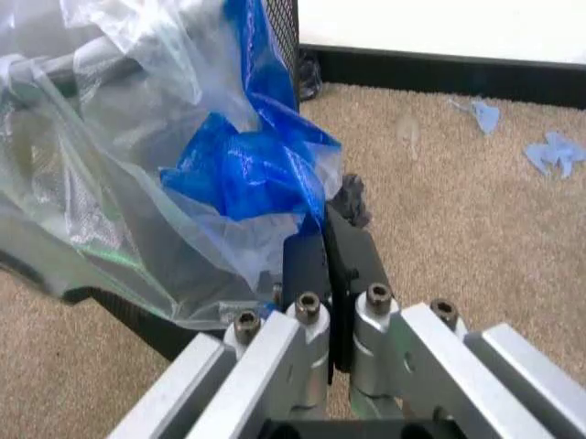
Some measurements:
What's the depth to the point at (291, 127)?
12.0 centimetres
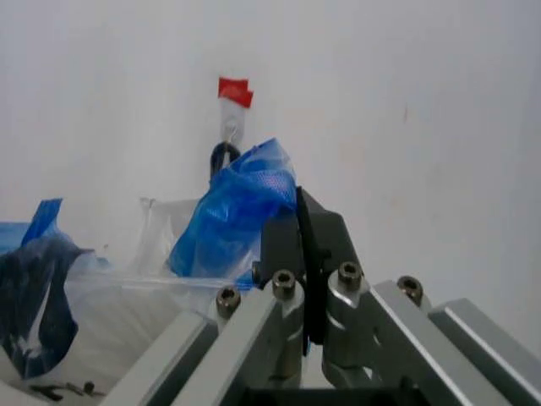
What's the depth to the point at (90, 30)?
49.9 centimetres
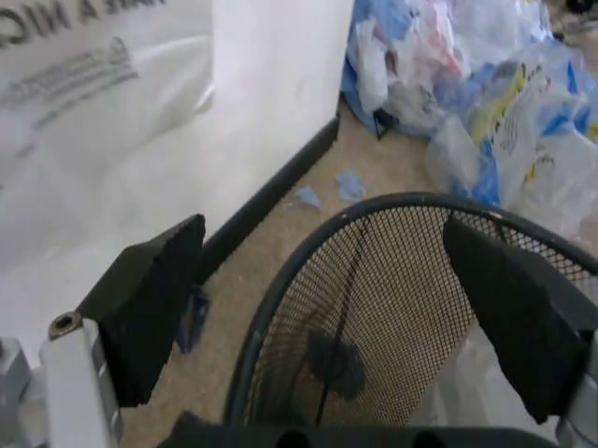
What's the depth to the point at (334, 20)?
54.5 centimetres
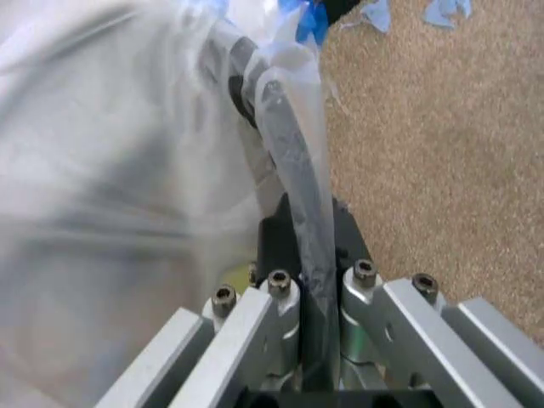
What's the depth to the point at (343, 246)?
10.5 centimetres
